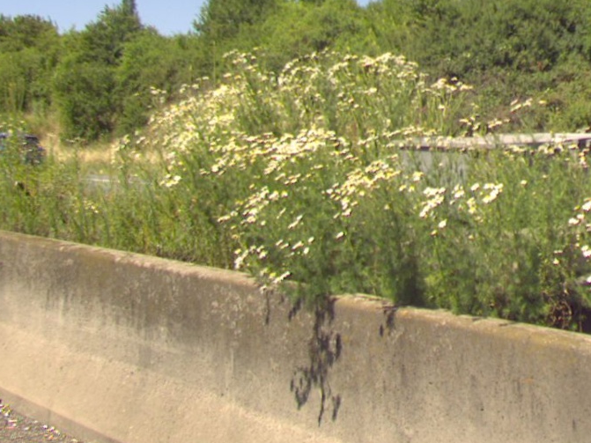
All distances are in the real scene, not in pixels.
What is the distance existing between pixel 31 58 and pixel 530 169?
64.3 metres

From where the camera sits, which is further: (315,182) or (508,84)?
(508,84)

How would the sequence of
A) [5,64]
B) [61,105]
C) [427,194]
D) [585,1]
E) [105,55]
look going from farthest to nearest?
[5,64]
[105,55]
[61,105]
[585,1]
[427,194]

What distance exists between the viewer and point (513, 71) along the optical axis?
3081 centimetres

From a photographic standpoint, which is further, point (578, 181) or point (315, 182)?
point (315, 182)

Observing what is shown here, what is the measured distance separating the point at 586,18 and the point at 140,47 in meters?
29.7

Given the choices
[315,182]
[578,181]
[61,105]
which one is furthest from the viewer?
[61,105]

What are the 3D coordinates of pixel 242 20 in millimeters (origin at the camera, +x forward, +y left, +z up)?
(49137, 2894, 10843)

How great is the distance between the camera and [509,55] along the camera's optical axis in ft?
103

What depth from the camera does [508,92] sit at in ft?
99.9

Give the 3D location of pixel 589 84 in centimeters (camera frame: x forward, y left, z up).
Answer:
(2916, -1021, 456)

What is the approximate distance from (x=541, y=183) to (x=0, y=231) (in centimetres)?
431

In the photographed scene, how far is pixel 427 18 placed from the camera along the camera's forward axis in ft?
126

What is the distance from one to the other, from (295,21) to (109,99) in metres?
13.8

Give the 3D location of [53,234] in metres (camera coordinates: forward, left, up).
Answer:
(6.41, 1.61, -0.06)

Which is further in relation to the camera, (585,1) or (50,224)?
(585,1)

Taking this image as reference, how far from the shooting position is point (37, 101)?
62.9 metres

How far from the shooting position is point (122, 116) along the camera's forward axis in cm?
5182

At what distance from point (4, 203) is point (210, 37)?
4562 cm

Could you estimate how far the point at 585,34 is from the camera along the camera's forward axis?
30.0 m

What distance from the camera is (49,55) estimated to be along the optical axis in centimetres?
6254

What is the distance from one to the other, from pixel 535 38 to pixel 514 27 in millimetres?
1207

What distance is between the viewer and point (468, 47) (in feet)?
109
